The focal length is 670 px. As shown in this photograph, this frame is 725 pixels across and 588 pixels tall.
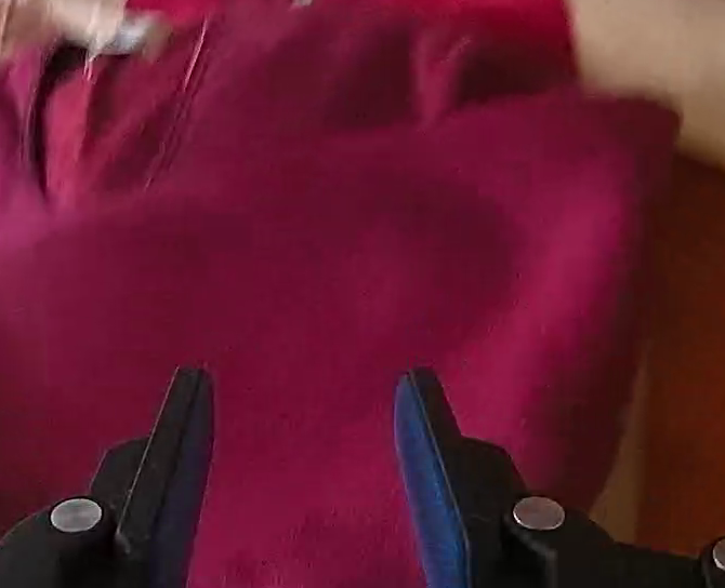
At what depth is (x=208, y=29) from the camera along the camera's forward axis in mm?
243

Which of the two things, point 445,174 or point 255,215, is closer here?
point 445,174

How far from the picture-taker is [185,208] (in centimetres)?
22.0

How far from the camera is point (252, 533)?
0.162 metres

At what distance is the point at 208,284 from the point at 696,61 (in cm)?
17.8

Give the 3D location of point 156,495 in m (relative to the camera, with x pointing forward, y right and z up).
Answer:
(0.083, -0.026, -0.027)

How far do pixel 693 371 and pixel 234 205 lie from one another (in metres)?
0.150

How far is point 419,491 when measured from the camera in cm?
9.5

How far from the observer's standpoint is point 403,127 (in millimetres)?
199

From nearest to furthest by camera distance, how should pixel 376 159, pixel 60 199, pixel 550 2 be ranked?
pixel 376 159 < pixel 550 2 < pixel 60 199

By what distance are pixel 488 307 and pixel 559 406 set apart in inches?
1.31

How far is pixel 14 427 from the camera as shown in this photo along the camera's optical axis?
8.37 inches

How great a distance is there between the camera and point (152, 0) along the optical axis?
1.279 ft

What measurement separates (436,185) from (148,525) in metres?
0.132

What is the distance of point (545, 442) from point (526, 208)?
0.207ft

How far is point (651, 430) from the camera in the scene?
169mm

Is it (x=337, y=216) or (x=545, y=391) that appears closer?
(x=545, y=391)

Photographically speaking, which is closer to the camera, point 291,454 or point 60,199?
point 291,454

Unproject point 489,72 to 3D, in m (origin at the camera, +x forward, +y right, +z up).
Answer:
(0.197, 0.041, 0.068)

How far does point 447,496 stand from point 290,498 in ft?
0.291

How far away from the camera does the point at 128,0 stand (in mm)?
394

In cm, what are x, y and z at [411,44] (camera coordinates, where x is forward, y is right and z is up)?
(21.1, 1.7, 8.2)

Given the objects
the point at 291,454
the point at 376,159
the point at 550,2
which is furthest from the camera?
the point at 550,2
